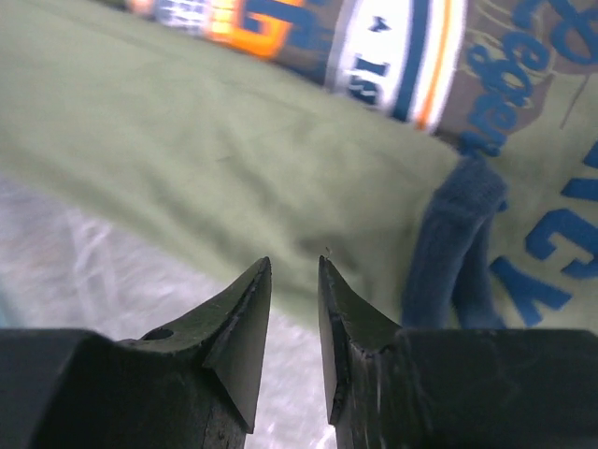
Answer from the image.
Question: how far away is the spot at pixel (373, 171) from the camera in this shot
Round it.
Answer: About 14 cm from the camera.

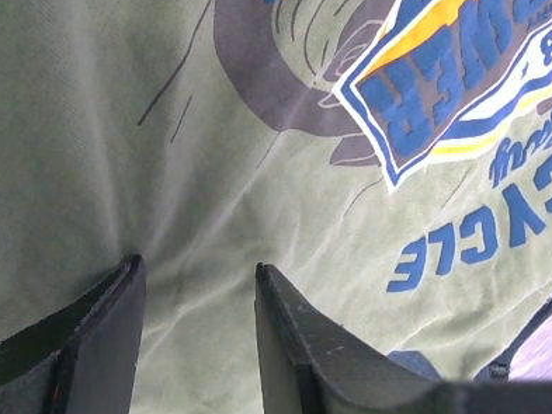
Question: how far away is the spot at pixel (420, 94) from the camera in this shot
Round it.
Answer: About 18 cm from the camera.

